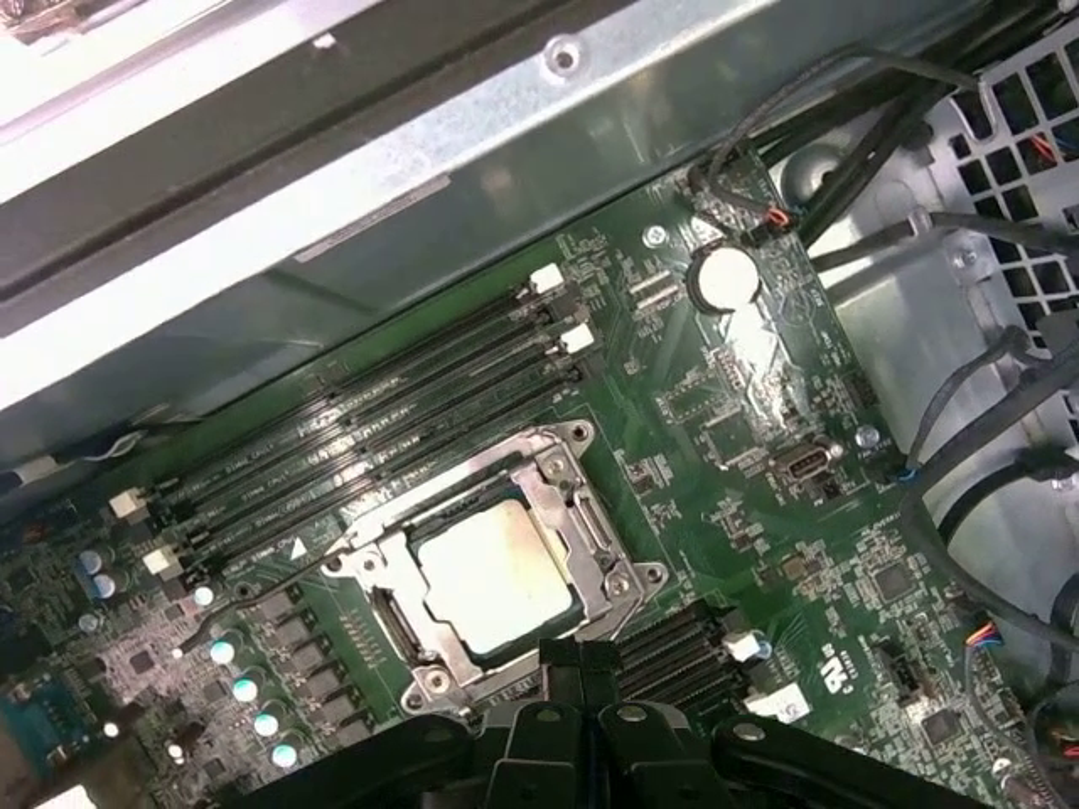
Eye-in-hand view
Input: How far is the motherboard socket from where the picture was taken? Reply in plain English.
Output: I'd estimate 225 millimetres.
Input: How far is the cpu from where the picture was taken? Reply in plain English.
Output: I'd estimate 223 millimetres.
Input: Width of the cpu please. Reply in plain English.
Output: Around 45 millimetres, I'd say.
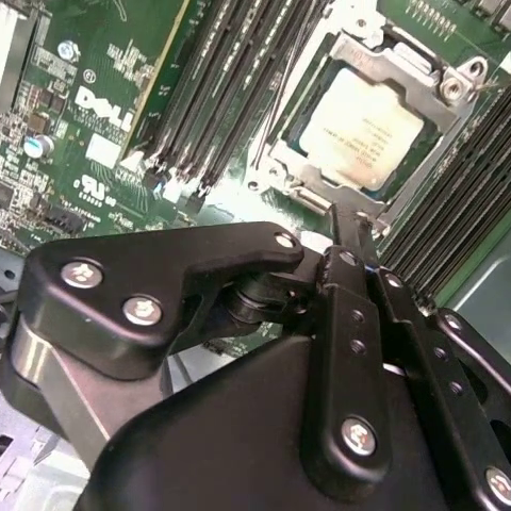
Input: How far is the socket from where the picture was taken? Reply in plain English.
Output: I'd estimate 173 millimetres.
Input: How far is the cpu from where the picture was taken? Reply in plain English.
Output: I'd estimate 184 millimetres.
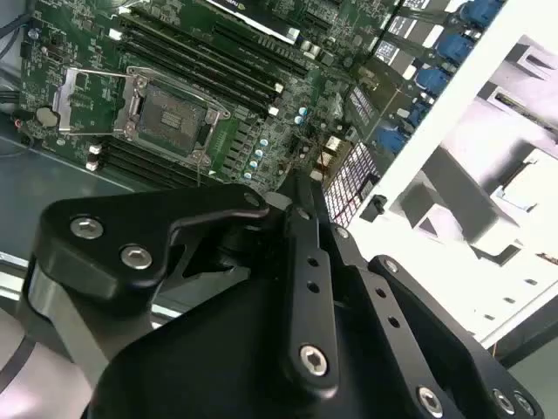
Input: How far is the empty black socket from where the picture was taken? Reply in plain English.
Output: I'd estimate 334 millimetres.
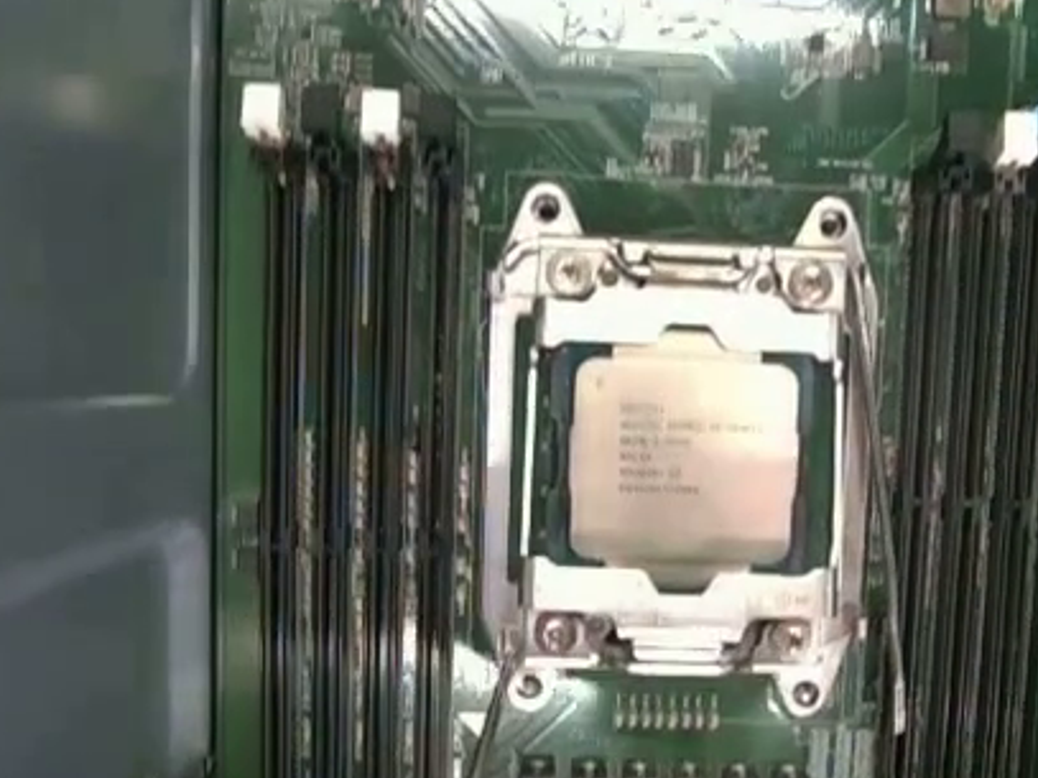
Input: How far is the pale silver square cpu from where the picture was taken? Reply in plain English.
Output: I'd estimate 196 millimetres.
